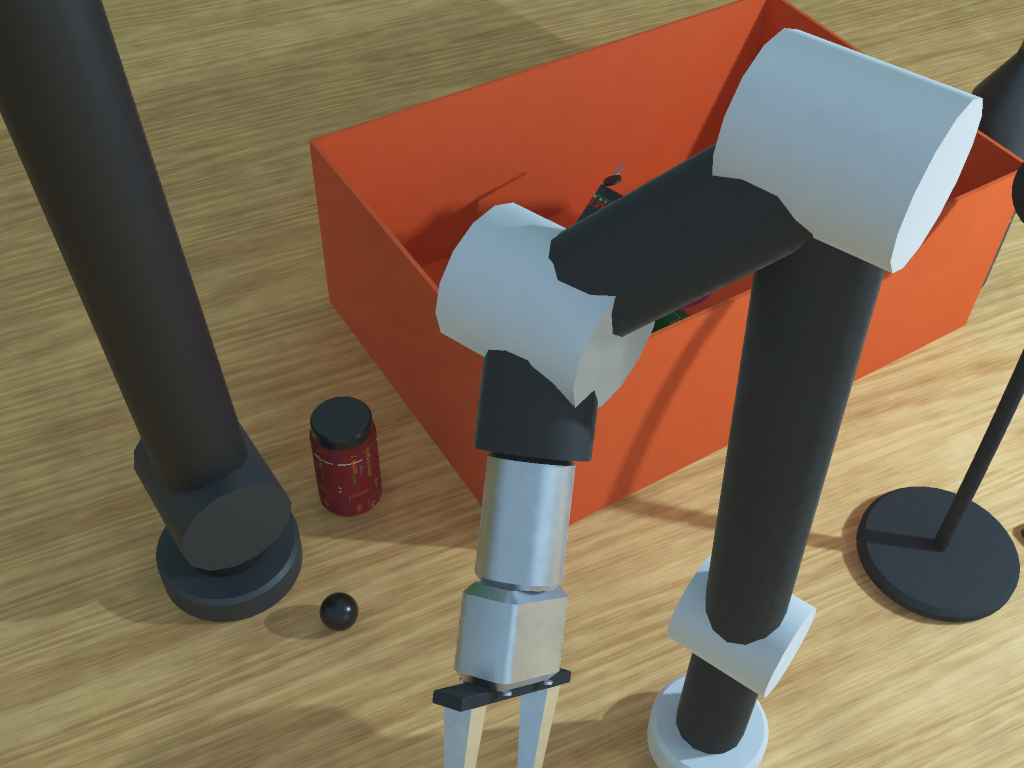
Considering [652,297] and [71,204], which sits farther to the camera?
[71,204]

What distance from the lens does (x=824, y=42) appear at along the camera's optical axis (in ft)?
1.502

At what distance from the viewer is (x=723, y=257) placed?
1.575ft

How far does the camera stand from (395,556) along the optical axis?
3.577ft

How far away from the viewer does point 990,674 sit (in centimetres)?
102.0

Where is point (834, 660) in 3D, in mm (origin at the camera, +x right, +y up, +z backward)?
(284, -244, -1026)

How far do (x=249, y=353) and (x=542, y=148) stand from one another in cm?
40.7

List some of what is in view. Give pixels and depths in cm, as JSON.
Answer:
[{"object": "jar", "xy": [345, 456], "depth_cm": 104.8}]

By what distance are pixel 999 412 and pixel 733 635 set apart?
0.337 meters

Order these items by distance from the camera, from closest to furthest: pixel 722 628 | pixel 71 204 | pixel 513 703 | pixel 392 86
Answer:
pixel 71 204 → pixel 722 628 → pixel 513 703 → pixel 392 86

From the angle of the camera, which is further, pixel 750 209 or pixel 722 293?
pixel 722 293

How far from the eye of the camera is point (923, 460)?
1.183 meters

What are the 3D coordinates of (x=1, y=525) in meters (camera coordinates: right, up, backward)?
(-0.484, -0.134, -1.104)

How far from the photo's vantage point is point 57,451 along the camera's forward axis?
1167 mm

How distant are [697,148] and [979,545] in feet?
2.104

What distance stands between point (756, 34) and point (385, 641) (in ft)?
2.828

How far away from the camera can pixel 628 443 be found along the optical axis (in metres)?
1.078

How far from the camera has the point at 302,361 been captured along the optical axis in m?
1.258
